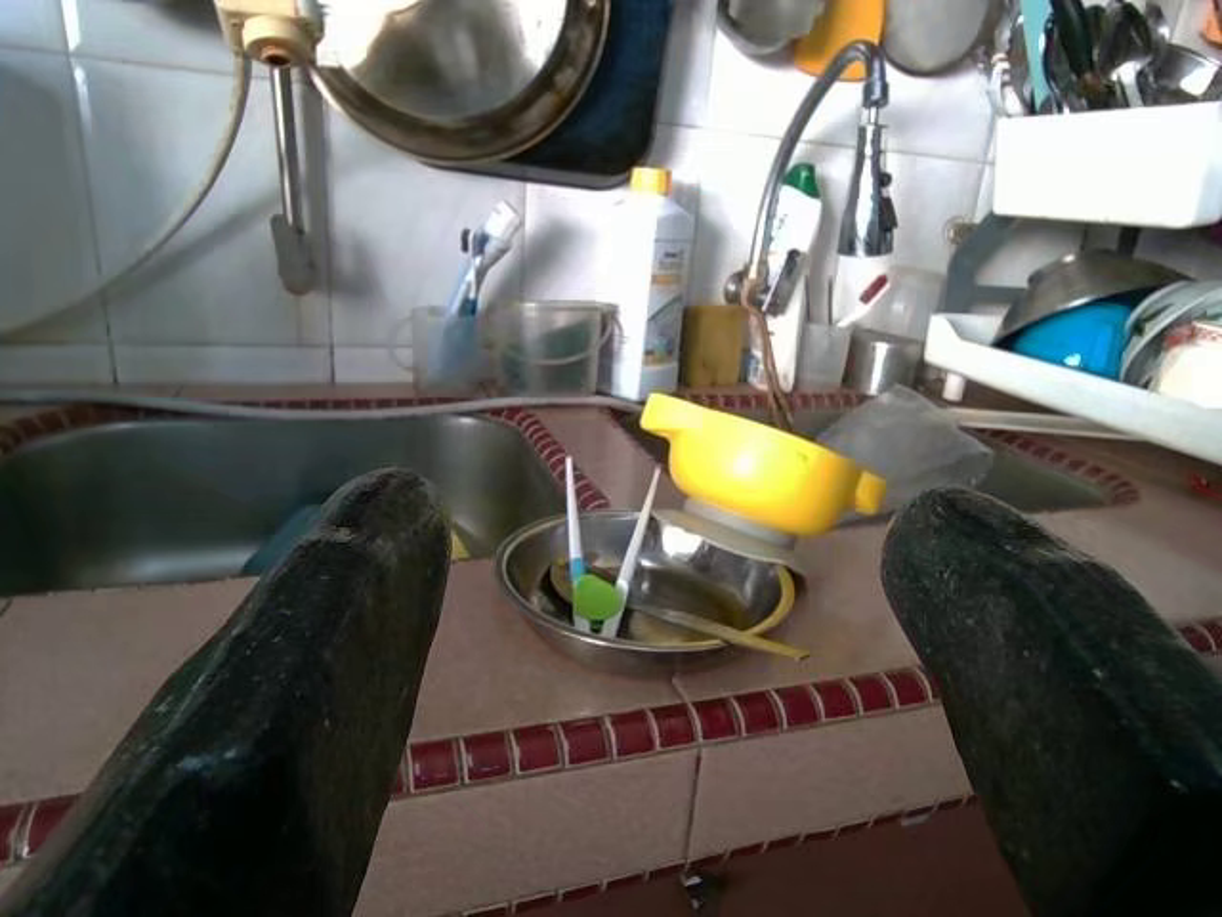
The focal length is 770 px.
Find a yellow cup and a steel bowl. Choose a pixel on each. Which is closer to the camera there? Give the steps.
Yellow cup: pixel (739, 467), depth ~ 38.6 cm
Steel bowl: pixel (461, 81), depth ~ 62.7 cm
Depths: 38.6 < 62.7
Closer to the camera: yellow cup
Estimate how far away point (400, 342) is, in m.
0.755
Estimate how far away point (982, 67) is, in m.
0.851
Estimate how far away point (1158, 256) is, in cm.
91.9
